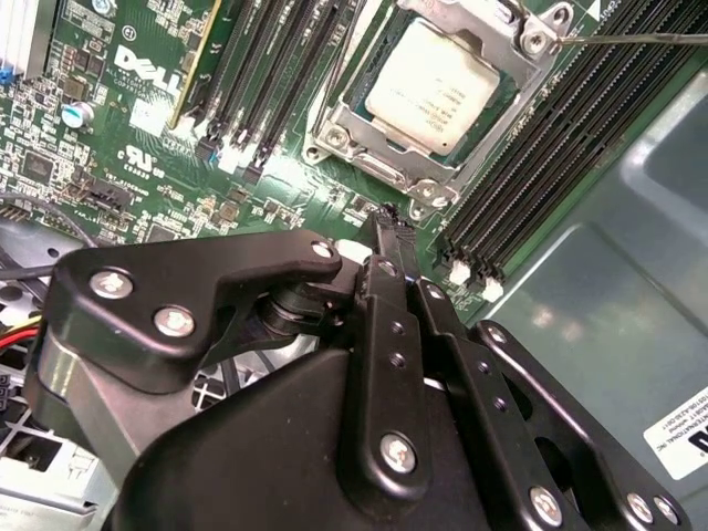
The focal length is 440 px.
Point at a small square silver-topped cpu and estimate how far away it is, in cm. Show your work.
Location: (431, 87)
Edges: (387, 60), (475, 119)
Size in the image = √((475 − 387)² + (119 − 60)²) = 106 px
True size ≈ 4.2 cm
Depth = focal length × true size / size in the image = 440 × 4.2 / 106 = 17.4 cm
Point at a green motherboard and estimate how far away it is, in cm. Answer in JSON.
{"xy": [278, 194], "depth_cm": 20.1}
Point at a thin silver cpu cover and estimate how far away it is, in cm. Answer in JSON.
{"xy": [474, 38], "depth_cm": 15.9}
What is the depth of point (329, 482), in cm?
6.2
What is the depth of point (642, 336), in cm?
15.1
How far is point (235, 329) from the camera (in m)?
0.102
